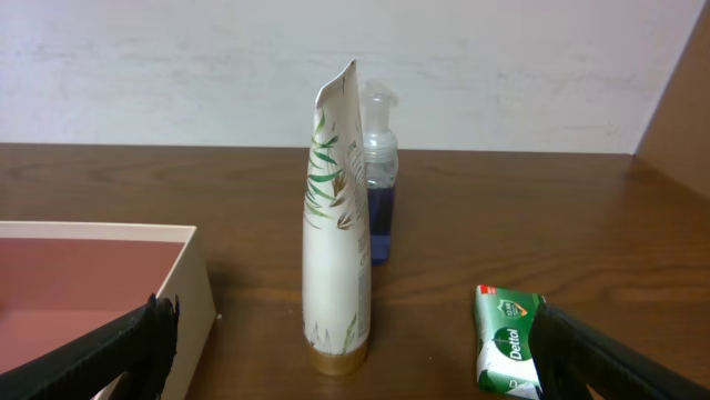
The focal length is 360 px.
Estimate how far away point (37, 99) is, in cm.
54.7
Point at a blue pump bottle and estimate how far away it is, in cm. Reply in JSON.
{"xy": [378, 177], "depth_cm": 32.0}
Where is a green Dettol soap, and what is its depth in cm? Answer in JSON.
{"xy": [507, 355], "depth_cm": 25.2}
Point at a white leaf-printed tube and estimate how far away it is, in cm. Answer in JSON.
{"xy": [337, 222], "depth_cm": 19.9}
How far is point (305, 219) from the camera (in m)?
0.206
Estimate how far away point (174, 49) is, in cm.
52.0
